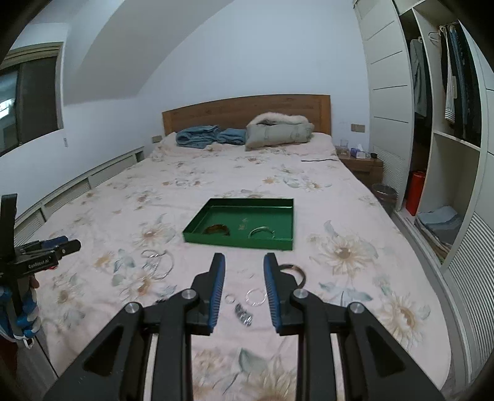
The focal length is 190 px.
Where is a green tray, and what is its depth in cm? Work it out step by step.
Location: (242, 216)
Edge pixels: (190, 222), (293, 224)
Apparent size = √((293 - 190)² + (224 - 222)²) = 103 px
Physical size ≈ 30.6 cm
Distance from the camera = focal length · physical size / apparent size = 190 · 30.6 / 103 = 56.4 cm
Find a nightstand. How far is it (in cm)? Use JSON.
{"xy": [367, 170], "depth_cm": 141.6}
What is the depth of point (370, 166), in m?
1.394
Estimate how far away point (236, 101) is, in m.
1.699
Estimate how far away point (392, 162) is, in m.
1.217
